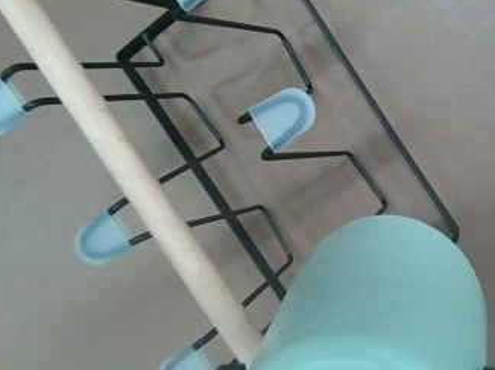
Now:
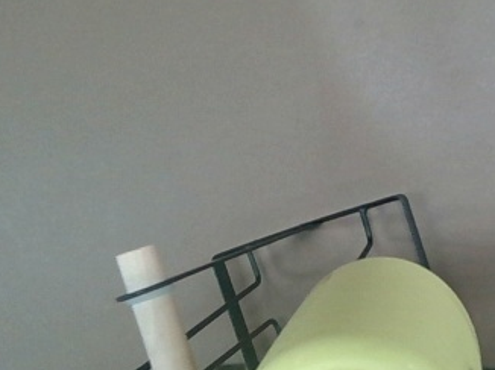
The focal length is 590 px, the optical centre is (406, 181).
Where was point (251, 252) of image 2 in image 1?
[151, 43]
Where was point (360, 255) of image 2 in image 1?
[247, 14]
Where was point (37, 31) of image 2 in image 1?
out of view
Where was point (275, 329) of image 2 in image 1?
[193, 111]
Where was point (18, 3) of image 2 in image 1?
out of view
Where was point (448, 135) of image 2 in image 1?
out of view
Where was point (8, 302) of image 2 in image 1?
out of view
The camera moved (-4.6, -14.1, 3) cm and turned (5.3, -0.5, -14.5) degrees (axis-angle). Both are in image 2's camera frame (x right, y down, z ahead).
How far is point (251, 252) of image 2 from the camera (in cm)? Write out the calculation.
In image 1: (151, 43)
Lens distortion: small
Without the rotation = (151, 43) rotated by (-5.3, 0.5, 14.5) degrees = (197, 42)
Parallax in y = 42 - 252 = -210 px
Pixels from centre = 42 - 181 = -139 px
Depth = (focal length · move down - pixels from centre · move ahead) / parallax = (590 · (-14.1) - (-139) · 3) / (-210) = (-8319 - (-417)) / (-210) = -7902 / (-210) = 37.6 cm
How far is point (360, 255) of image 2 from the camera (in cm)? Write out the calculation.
In image 1: (247, 14)
Lens distortion: small
Without the rotation = (247, 14) rotated by (-5.3, 0.5, 14.5) degrees = (295, 39)
Parallax in y = 39 - 255 = -216 px
Pixels from centre = 39 - 181 = -142 px
Depth = (focal length · move down - pixels from centre · move ahead) / parallax = (590 · (-14.1) - (-142) · 3) / (-216) = (-8319 - (-426)) / (-216) = -7893 / (-216) = 36.5 cm
